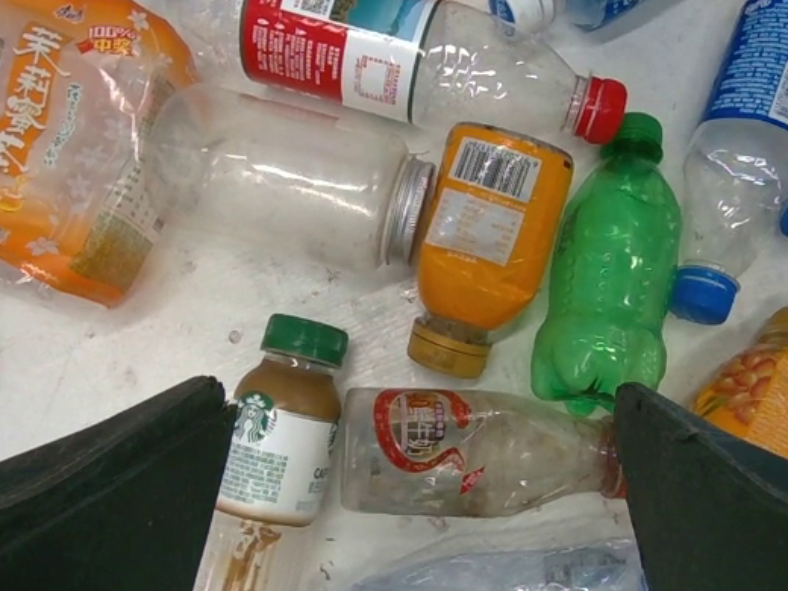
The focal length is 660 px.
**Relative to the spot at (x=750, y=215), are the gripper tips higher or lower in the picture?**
lower

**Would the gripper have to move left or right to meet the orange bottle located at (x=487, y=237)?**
right

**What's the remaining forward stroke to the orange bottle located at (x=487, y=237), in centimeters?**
13.4 centimeters

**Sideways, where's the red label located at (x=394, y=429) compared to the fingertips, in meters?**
0.015 meters to the left

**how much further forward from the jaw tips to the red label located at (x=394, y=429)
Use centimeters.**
6.1 centimeters

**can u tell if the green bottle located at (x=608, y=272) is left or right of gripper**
right

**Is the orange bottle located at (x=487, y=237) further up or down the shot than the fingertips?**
up

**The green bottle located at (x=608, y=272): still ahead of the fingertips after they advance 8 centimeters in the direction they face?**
yes

